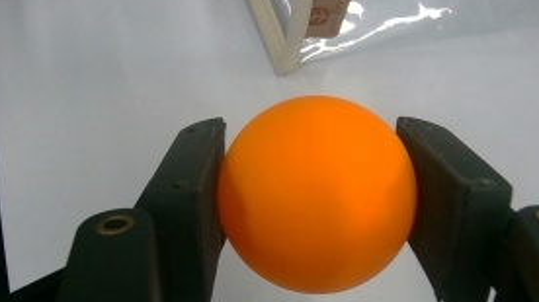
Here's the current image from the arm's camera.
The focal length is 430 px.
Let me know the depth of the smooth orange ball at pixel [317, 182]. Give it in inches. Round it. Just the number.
3
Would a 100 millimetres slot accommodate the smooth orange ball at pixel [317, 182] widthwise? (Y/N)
Y
